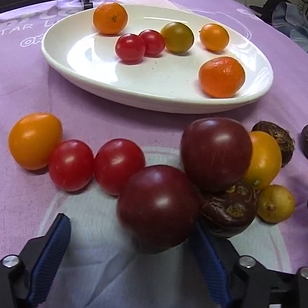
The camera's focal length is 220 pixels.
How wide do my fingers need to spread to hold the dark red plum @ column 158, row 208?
About 0.036 meters.
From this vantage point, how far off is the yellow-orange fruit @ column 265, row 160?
About 0.119 meters.
